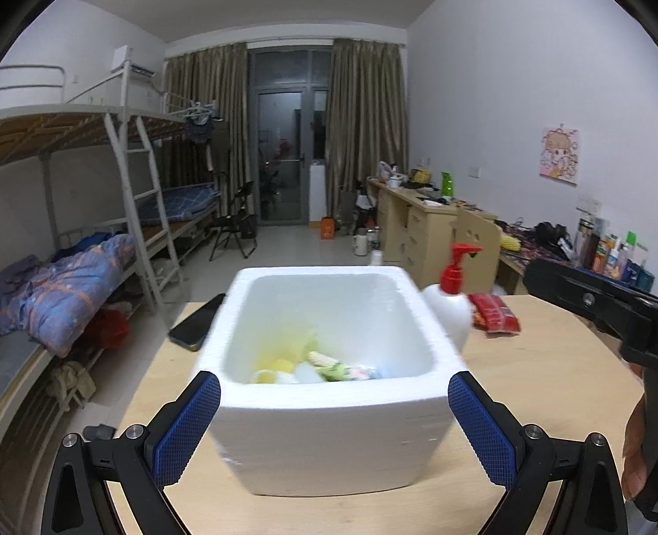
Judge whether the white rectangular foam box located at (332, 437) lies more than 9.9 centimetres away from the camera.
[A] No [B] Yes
B
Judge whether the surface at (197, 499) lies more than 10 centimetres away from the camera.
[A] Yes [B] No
A
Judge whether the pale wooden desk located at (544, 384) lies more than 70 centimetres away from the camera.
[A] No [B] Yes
A
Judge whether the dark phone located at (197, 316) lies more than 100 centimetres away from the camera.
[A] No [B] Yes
A
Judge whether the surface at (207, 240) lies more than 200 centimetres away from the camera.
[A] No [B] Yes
B
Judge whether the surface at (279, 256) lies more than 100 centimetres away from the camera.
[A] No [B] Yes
B
